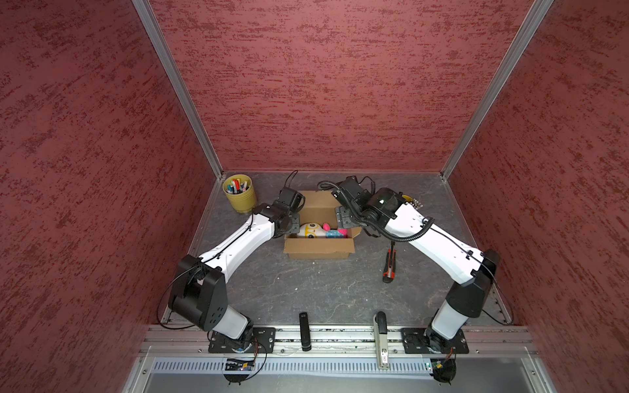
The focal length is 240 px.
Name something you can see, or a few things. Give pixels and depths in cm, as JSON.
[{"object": "red black utility knife", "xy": [390, 272], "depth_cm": 89.3}, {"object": "yellow pen cup", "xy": [239, 188], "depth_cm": 100.7}, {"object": "grey black clamp handle", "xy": [380, 325], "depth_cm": 74.3}]
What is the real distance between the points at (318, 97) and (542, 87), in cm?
72.5
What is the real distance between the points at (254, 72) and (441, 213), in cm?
97.7
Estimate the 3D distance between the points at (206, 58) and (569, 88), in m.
1.117
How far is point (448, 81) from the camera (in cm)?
90.1
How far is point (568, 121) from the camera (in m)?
0.654
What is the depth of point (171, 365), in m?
0.717
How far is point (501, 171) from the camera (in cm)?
89.3
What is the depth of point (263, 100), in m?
0.954
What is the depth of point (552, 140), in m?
0.698
